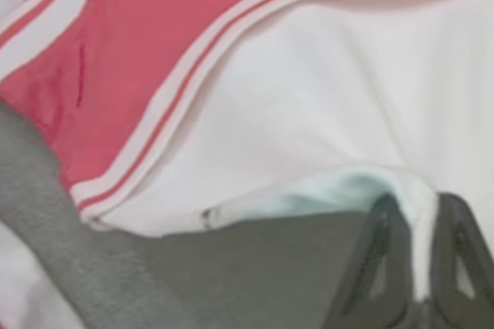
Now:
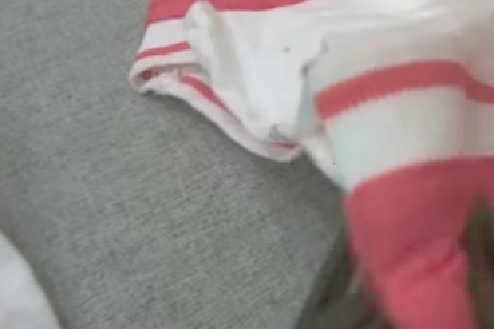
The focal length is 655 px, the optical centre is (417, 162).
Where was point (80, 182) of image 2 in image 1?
[49, 179]
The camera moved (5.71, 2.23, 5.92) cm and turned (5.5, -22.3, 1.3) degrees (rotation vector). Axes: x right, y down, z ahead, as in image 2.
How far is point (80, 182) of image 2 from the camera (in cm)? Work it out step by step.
Match in image 1: (49, 179)
Lens distortion: small
Without the rotation = (49, 179) rotated by (-5.5, 22.3, -1.3) degrees = (336, 242)
Parallax in x = 336 - 80 = 256 px
Pixels from centre = 336 - 417 = -81 px
Depth = (focal length * move right - pixels from centre * move ahead) / parallax = (655 * 5.71 - (-81) * 5.92) / 256 = (3740.05 - (-479.52)) / 256 = 4219.57 / 256 = 16.5 cm
